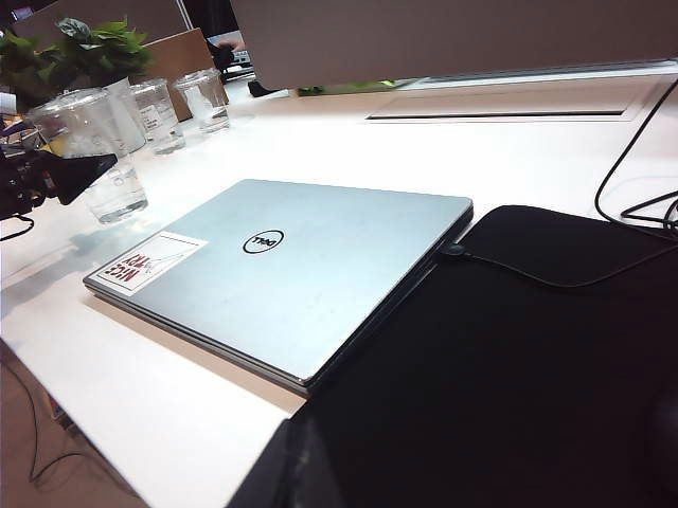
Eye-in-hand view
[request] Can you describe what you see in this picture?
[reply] A silver Dell laptop with a sticker on its lid rests on a white table, partly on a black mat, with clear containers and a green plant behind it.
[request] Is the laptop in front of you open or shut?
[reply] Shut
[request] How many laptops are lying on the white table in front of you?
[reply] There is one laptop on the table.
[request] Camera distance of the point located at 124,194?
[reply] It's about 23 in away.
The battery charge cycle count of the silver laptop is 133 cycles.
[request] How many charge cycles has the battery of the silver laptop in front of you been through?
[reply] 133 cycles
